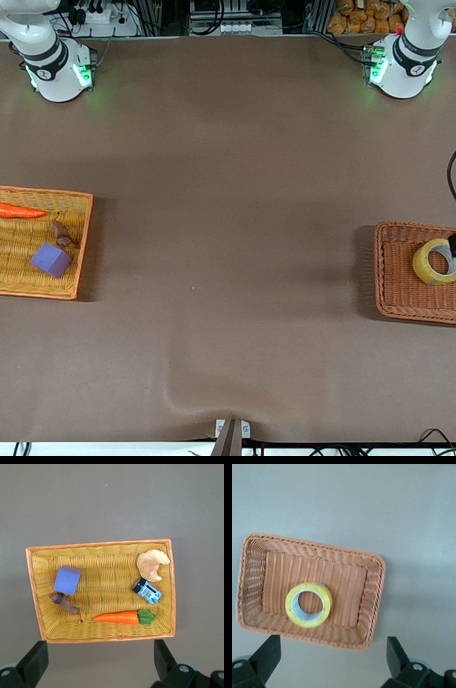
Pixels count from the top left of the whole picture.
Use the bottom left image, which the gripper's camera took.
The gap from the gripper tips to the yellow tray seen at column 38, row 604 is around 400 mm.
